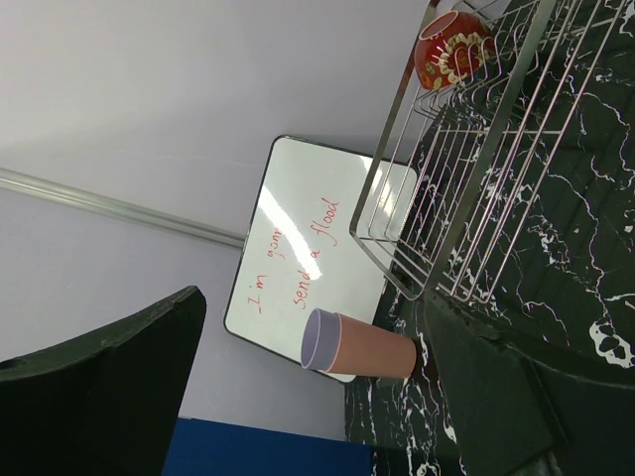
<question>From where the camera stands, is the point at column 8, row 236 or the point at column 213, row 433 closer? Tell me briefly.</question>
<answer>The point at column 213, row 433, by the look of it.</answer>
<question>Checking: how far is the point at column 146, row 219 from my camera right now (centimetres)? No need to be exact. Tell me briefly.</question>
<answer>Estimated at 90 cm.</answer>
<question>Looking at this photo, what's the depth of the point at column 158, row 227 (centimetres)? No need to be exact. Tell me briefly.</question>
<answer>I'd estimate 91 cm.</answer>
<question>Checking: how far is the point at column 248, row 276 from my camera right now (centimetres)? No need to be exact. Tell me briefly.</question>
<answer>The depth is 78 cm.</answer>
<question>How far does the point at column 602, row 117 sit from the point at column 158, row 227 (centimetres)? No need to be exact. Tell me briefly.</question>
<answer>85 cm</answer>
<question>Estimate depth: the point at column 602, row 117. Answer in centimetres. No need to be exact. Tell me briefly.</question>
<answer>Approximately 37 cm.</answer>
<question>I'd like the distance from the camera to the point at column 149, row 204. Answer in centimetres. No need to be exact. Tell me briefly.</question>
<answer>About 90 cm.</answer>
